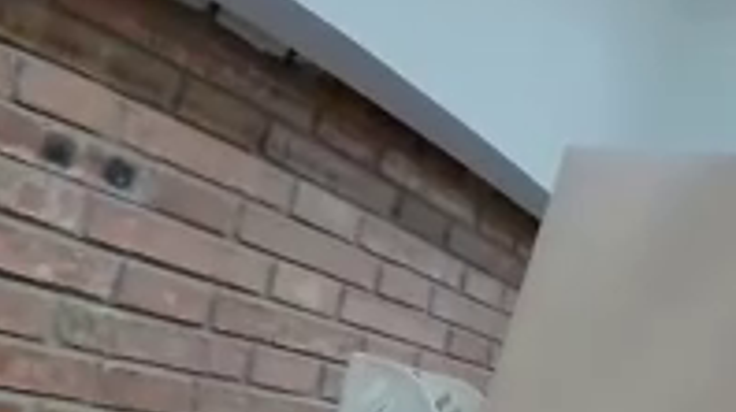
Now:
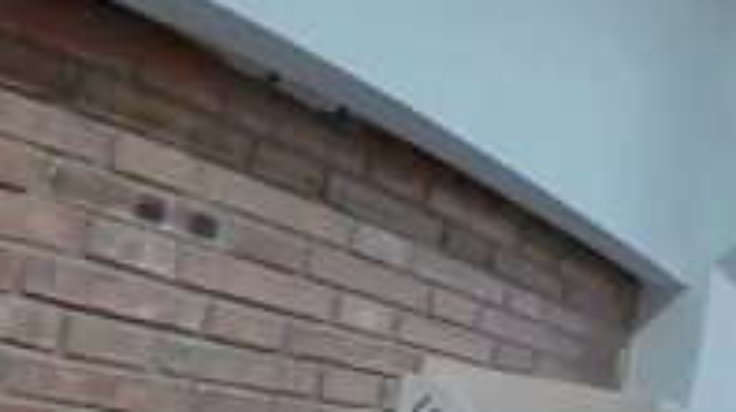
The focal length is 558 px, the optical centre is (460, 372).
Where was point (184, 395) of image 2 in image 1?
[88, 372]
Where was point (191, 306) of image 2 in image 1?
[99, 267]
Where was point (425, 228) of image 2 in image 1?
[376, 194]
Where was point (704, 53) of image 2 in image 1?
[676, 39]
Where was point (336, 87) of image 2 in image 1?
[287, 24]
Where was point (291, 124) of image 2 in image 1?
[230, 64]
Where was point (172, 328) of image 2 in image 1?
[76, 292]
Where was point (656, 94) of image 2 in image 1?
[628, 73]
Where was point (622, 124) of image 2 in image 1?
[593, 100]
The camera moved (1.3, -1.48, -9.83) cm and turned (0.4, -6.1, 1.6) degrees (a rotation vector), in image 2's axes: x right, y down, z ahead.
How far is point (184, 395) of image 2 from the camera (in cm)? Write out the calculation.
Same point in image 1: (88, 372)
Lens distortion: too large to triangulate
Estimated depth: about 69.3 cm
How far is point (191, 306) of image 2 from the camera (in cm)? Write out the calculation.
Same point in image 1: (99, 267)
Lens distortion: too large to triangulate
Estimated depth: about 68.7 cm
